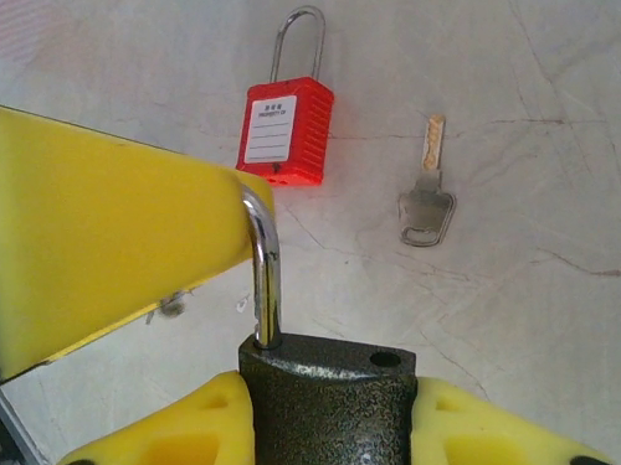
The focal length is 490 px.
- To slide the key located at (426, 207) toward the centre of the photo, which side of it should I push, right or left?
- right
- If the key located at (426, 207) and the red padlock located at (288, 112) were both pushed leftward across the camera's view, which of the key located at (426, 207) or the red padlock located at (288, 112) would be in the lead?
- the red padlock
